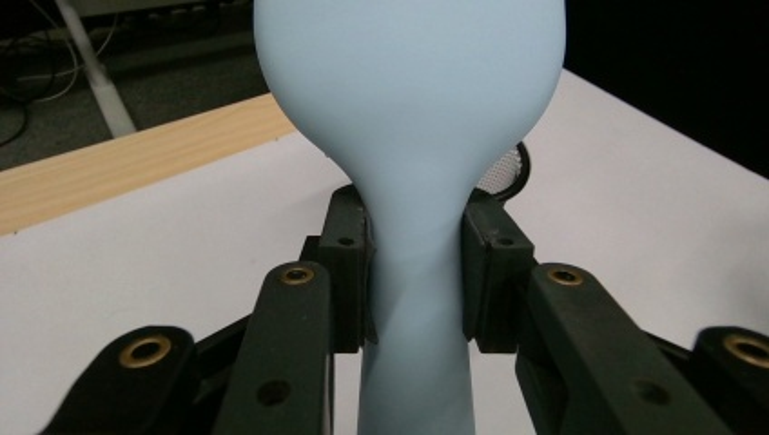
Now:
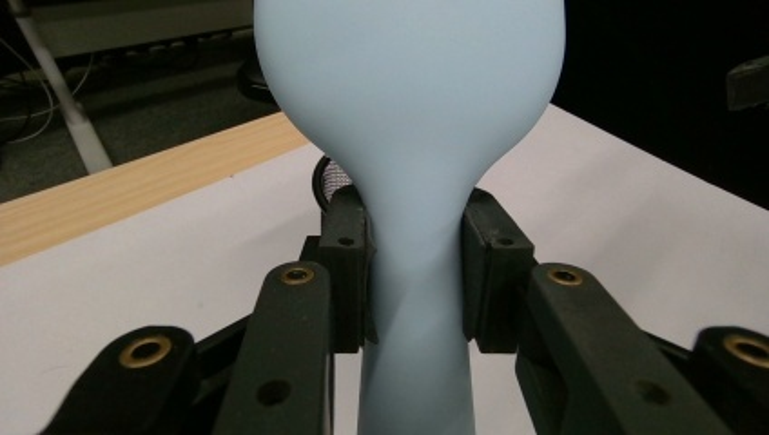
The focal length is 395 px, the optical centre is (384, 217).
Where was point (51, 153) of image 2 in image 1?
[76, 113]
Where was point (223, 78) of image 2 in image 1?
[245, 46]
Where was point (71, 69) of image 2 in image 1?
[95, 29]
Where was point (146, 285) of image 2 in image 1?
[200, 242]
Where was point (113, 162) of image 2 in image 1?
[136, 126]
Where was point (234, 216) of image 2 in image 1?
[281, 180]
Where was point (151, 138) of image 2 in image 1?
[173, 103]
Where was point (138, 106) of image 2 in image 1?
[160, 70]
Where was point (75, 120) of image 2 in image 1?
[98, 81]
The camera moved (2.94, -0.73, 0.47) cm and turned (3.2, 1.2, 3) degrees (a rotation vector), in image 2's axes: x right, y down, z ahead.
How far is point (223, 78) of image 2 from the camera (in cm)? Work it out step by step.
In image 1: (245, 46)
Lens distortion: small
Without the rotation = (245, 46) rotated by (-3.2, -1.2, -3) degrees = (231, 78)
Disparity in x = 231 - 223 = 8 px, too small to triangulate
Estimated depth: about 174.8 cm
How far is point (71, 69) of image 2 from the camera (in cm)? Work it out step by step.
In image 1: (95, 29)
Lens distortion: small
Without the rotation = (95, 29) rotated by (-3.2, -1.2, -3) degrees = (80, 68)
Disparity in x = 80 - 71 = 9 px, too small to triangulate
Estimated depth: about 160.9 cm
